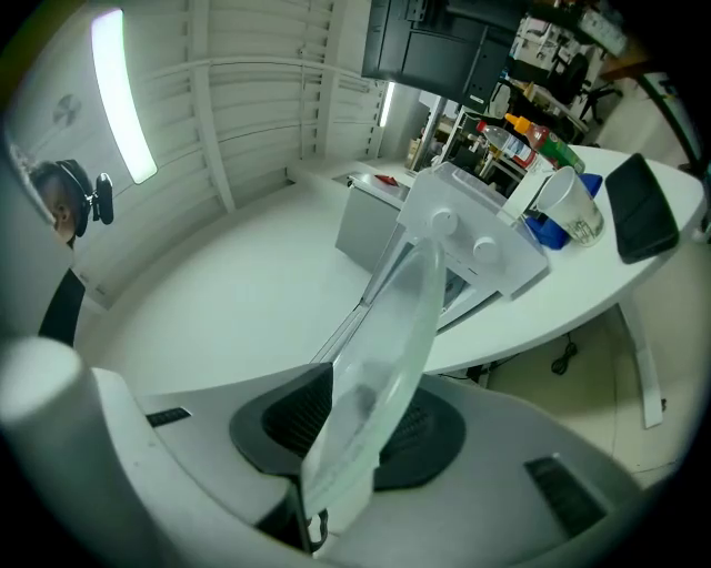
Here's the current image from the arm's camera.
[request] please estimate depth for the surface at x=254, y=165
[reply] 1.563 m
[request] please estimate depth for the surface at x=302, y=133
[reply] 1.755 m
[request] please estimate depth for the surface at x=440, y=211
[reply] 0.222 m
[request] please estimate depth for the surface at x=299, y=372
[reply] 0.086 m
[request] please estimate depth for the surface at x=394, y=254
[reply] 0.382 m
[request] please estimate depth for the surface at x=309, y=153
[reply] 2.074 m
